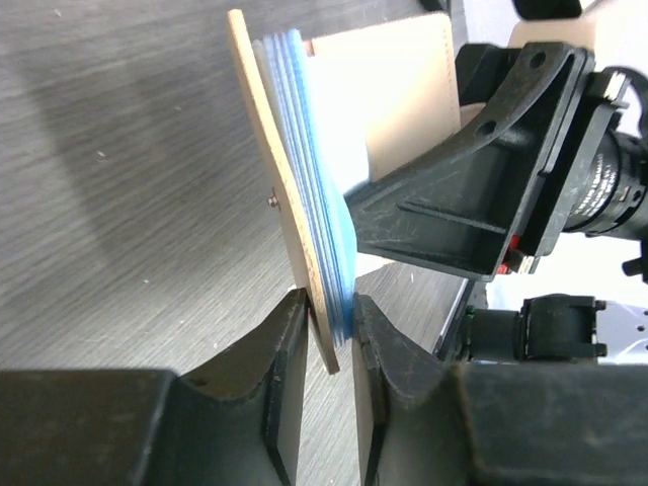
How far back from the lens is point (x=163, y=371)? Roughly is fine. Estimated at 35 mm.
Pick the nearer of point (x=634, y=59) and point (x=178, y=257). Point (x=178, y=257) is the nearer one.
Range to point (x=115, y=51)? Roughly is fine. 174 mm.
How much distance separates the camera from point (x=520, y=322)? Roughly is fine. It's roughly 485 mm from the lens.
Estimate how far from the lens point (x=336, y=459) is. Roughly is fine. 296 mm or so.
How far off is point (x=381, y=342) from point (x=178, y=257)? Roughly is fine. Looks like 128 mm.
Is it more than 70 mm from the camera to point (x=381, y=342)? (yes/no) yes
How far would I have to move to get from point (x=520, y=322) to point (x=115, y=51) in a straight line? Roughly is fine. My estimate is 465 mm.
